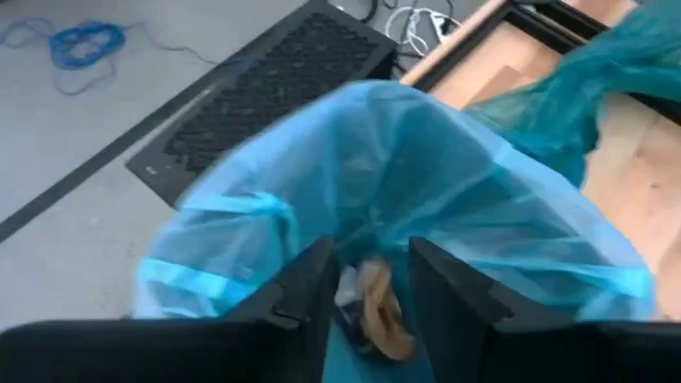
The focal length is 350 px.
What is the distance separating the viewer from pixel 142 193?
1.321 meters

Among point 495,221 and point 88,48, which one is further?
point 88,48

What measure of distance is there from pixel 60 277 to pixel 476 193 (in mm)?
1484

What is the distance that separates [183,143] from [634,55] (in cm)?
74.9

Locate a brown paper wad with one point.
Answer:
(380,312)

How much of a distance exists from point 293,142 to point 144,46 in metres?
1.798

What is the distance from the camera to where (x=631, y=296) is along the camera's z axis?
0.168 meters

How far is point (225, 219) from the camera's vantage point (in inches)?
7.19

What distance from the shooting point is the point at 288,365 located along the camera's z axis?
0.170ft

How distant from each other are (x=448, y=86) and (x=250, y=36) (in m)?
1.410

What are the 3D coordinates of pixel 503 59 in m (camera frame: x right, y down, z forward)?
(0.248, -0.211, 0.530)

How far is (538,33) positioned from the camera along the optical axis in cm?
54.2

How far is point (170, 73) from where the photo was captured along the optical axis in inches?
60.68

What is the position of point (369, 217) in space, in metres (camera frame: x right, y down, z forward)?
(0.018, 0.016, 0.244)

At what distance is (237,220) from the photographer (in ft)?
0.595

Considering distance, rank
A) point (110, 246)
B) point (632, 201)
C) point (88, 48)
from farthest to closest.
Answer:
point (88, 48) → point (110, 246) → point (632, 201)

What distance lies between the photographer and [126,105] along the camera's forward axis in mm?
1472

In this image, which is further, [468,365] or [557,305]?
[557,305]
